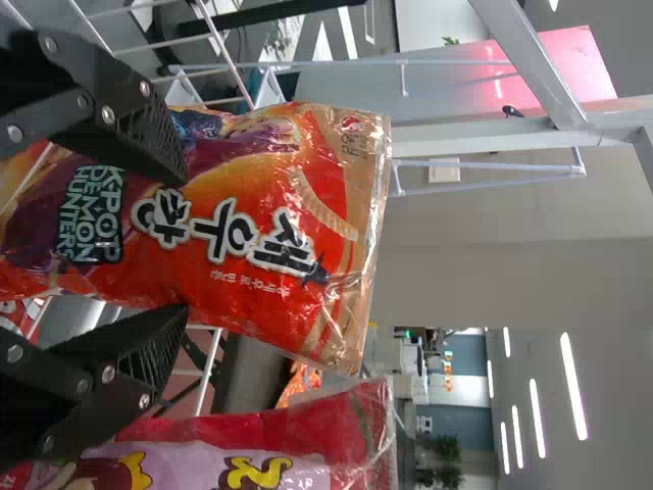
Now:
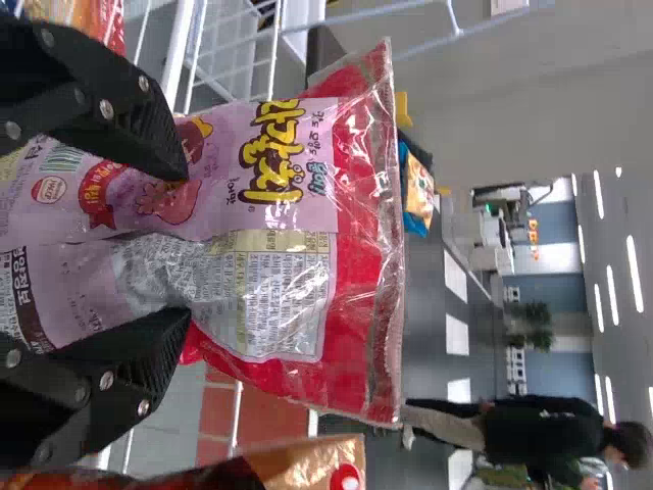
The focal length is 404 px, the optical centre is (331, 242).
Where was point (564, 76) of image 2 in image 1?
[487, 245]
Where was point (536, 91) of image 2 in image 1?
[462, 253]
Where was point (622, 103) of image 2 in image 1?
[532, 276]
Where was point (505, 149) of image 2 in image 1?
[432, 297]
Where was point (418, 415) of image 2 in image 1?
out of view
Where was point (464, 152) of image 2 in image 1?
[394, 294]
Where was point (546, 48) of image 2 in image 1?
[473, 220]
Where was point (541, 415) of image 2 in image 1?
out of view
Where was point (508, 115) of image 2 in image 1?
[437, 269]
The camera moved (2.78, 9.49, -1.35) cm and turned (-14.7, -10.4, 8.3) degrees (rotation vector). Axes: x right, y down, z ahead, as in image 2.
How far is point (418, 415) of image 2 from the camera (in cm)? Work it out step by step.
Match in image 1: out of view, so can't triangulate
Estimated depth: about 299.1 cm
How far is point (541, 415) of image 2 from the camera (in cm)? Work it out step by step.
Match in image 1: out of view, so can't triangulate
Estimated depth: about 257.6 cm
